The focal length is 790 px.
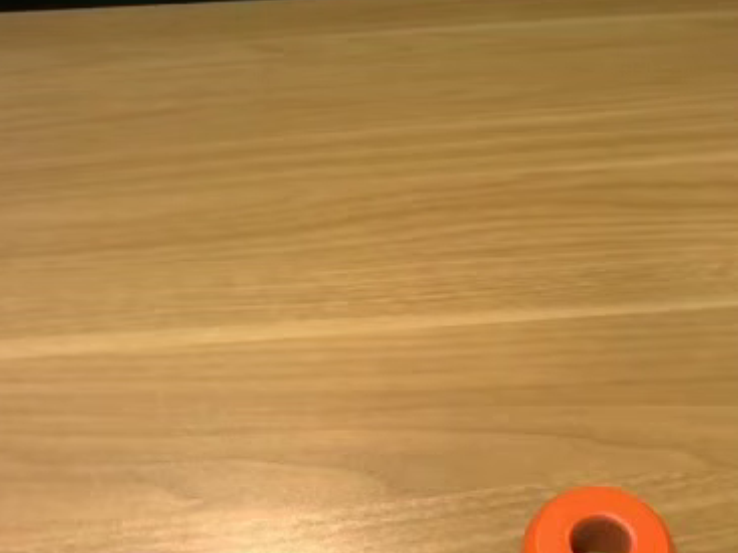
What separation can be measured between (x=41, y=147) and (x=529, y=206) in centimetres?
26.3

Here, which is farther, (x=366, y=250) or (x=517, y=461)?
(x=366, y=250)

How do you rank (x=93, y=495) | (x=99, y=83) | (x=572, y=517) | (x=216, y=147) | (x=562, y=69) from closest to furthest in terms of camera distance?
1. (x=572, y=517)
2. (x=93, y=495)
3. (x=216, y=147)
4. (x=562, y=69)
5. (x=99, y=83)

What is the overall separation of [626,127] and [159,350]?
260 mm

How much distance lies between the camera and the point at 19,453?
11.07 inches

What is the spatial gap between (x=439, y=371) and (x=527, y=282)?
0.061 metres

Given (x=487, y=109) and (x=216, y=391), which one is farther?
(x=487, y=109)

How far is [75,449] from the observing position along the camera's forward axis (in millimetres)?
280

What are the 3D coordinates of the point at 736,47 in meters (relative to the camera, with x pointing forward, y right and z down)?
(0.475, 0.228, -0.143)

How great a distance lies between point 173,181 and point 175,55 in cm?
15.4

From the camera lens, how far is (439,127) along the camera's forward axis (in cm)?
42.9

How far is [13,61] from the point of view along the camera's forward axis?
0.545 m

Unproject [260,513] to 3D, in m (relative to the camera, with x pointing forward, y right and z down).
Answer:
(0.248, -0.034, 0.075)

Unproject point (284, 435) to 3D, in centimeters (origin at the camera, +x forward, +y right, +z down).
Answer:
(27.2, -2.8, 5.5)

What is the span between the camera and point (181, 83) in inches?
19.64

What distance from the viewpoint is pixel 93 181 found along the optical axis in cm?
41.8

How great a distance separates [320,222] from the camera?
371 millimetres

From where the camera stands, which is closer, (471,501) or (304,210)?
(471,501)

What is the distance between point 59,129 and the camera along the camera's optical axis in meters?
0.466

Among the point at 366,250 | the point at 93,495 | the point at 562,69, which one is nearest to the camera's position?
the point at 93,495

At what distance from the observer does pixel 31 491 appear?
0.267 meters

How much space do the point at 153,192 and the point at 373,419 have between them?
0.626 feet

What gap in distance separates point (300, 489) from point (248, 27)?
38.8cm
